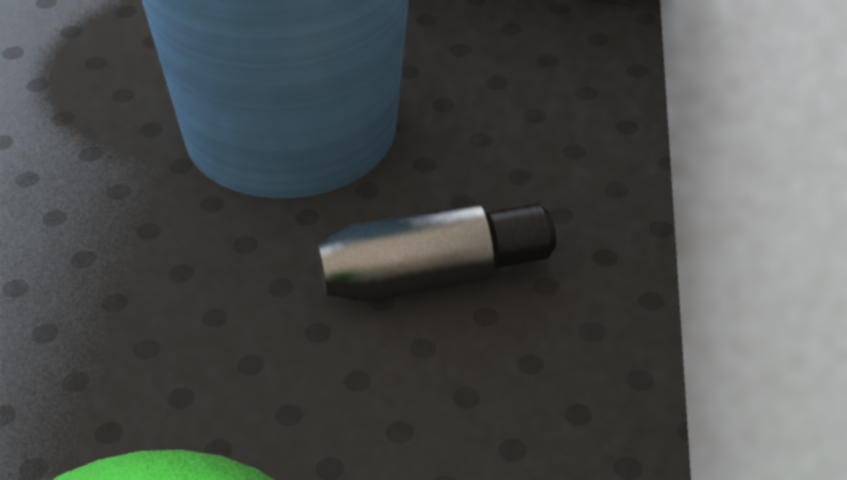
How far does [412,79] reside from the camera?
1.164ft

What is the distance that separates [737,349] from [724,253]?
0.023 meters

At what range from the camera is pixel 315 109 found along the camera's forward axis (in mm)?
307

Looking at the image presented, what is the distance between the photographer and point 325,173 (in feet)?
1.058

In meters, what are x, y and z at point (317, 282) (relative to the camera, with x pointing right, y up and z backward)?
(-0.022, -0.009, -0.307)

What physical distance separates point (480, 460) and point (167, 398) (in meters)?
0.061

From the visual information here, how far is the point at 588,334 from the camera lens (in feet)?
0.972

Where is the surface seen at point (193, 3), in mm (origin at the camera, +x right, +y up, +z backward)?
(-44, 45, -288)

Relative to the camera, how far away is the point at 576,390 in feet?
0.939

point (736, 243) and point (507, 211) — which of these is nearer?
point (736, 243)

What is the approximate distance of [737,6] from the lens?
237 mm

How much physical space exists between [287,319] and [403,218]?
3.1cm

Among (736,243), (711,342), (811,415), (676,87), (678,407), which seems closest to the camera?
(811,415)

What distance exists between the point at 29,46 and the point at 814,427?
25.4 centimetres

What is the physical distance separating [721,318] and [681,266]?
0.062 metres

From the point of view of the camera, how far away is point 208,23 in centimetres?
29.0

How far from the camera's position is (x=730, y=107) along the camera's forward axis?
0.240 meters

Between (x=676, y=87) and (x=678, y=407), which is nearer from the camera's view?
(x=678, y=407)

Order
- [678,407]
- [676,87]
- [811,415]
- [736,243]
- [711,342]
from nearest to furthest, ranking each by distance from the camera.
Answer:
[811,415] < [736,243] < [711,342] < [678,407] < [676,87]

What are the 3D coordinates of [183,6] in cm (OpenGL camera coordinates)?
(-4.6, 4.5, -29.0)

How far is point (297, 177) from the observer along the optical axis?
1.054 ft

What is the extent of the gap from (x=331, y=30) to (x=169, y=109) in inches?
2.72

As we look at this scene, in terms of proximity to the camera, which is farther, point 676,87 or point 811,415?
point 676,87
